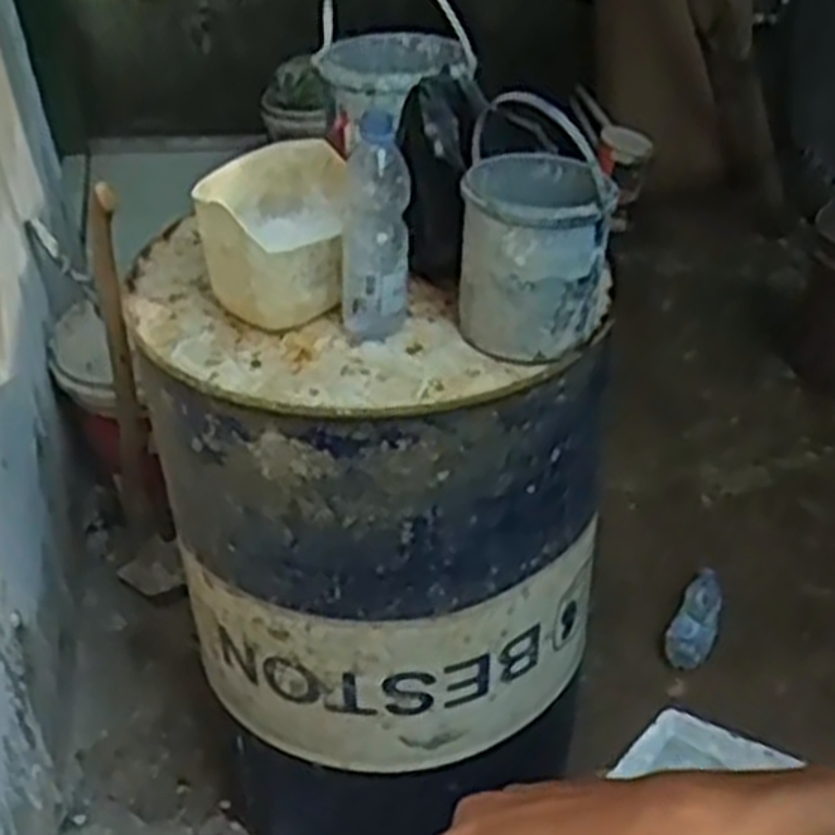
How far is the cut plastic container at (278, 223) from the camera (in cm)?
121.7
